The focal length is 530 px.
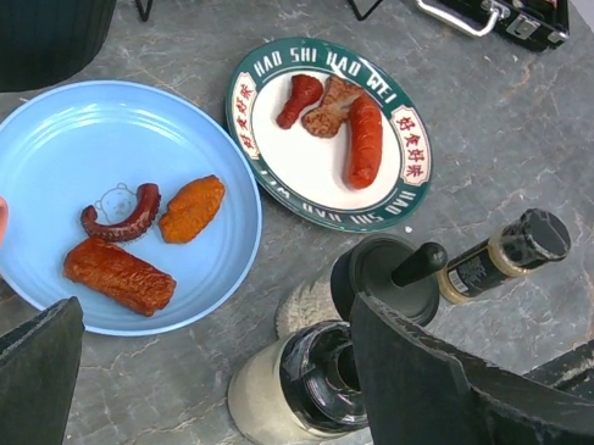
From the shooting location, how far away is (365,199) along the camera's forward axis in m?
0.474

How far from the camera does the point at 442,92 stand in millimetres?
598

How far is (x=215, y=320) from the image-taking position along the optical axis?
37.5 cm

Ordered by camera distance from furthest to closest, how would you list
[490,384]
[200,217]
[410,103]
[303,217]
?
[410,103] > [303,217] > [200,217] > [490,384]

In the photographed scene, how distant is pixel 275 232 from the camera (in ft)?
1.407

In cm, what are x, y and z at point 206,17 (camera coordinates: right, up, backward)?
(-8.7, 19.4, -50.1)

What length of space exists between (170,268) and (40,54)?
182 mm

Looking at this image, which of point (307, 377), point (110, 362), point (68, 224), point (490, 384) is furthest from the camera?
point (68, 224)

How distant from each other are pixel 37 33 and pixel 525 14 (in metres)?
0.550

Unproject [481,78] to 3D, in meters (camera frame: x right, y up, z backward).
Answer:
(0.205, 0.162, -0.637)

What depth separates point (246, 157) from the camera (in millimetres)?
425

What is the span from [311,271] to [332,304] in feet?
0.333

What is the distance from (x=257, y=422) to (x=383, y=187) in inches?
9.84

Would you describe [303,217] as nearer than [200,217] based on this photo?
No

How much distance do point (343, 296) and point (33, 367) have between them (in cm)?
22.6

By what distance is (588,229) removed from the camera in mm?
599

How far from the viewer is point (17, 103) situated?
0.382m

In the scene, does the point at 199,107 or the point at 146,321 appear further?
the point at 199,107

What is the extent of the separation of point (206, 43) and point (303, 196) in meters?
0.175

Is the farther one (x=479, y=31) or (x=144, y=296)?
(x=479, y=31)

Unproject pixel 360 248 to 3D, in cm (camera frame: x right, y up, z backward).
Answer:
(3.6, -1.5, -31.8)

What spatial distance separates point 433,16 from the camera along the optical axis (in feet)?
2.140

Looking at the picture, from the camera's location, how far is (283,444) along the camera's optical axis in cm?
32.2
